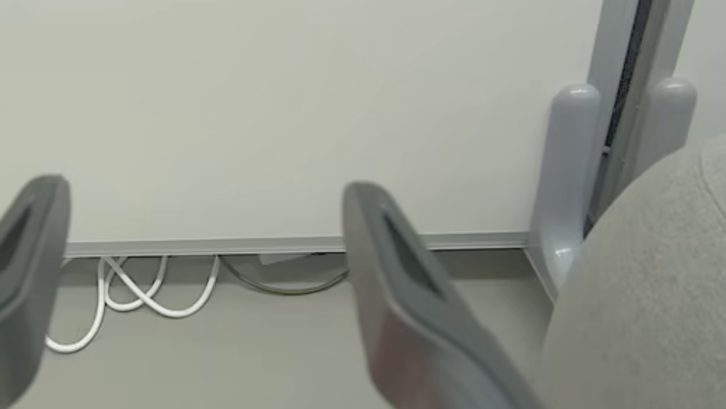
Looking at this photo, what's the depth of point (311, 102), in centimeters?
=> 61.0 cm
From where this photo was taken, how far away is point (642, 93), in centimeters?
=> 64.6 cm
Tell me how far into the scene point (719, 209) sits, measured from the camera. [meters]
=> 0.344 m
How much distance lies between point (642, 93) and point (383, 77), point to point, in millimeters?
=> 223 mm
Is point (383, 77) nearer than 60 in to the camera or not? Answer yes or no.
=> Yes
